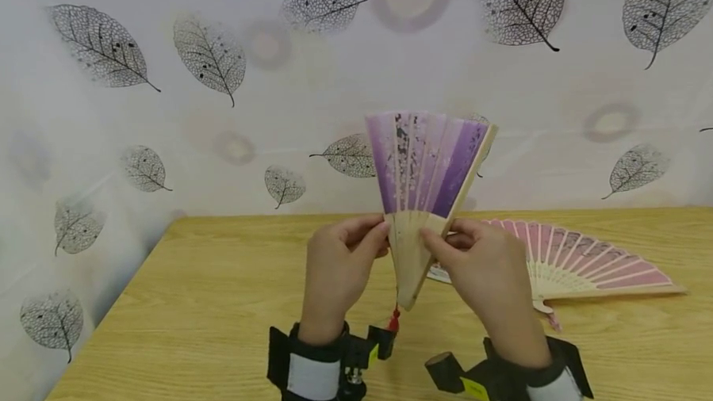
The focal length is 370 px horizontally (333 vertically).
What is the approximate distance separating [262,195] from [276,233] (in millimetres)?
86

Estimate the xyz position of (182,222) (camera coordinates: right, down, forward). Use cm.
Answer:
(-35.9, 5.1, 74.4)

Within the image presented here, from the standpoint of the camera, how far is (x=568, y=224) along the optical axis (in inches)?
26.73

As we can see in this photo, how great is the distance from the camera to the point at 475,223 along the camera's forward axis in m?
0.346

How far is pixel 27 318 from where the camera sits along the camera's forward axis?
1.487 feet

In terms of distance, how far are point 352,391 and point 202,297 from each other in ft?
1.151

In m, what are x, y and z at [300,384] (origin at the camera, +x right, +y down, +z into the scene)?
(-0.044, 0.158, 0.301)

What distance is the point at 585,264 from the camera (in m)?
0.592

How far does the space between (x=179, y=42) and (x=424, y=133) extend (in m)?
0.391

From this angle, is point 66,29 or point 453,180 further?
point 66,29

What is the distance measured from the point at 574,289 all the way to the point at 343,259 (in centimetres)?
38.5

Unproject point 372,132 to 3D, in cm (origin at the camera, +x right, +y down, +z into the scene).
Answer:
(1.4, -6.8, 33.5)

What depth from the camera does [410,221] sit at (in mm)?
375

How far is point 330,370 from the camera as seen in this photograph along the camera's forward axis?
0.299 m

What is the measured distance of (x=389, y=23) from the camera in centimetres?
48.6

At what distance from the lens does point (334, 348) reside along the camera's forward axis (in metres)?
0.306

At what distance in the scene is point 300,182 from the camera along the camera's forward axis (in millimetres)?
686

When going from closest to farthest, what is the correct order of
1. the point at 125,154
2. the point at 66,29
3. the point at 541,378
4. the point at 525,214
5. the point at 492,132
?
1. the point at 541,378
2. the point at 492,132
3. the point at 66,29
4. the point at 125,154
5. the point at 525,214

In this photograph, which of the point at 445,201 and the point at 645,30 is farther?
the point at 645,30

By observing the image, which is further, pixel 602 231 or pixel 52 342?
pixel 602 231

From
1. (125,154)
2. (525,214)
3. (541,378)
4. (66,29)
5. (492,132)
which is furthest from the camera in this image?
(525,214)

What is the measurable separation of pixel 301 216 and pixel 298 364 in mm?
457

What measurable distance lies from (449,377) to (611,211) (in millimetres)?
530
